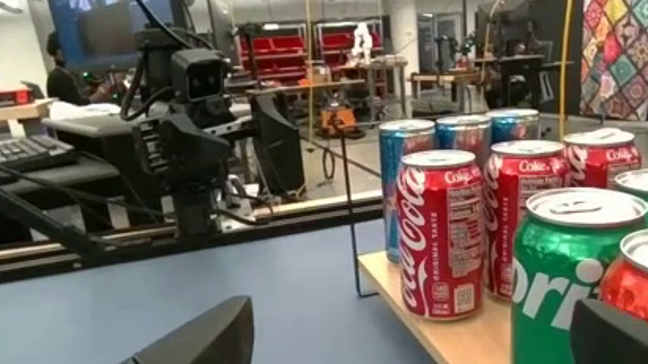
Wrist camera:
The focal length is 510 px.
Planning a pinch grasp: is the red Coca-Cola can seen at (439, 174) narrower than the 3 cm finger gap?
nope
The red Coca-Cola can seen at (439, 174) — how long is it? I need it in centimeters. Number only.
12.8
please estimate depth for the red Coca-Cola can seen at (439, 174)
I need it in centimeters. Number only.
36.4
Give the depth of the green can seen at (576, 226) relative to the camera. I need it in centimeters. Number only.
22.4
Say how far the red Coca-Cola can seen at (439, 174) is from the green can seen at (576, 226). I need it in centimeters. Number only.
15.2
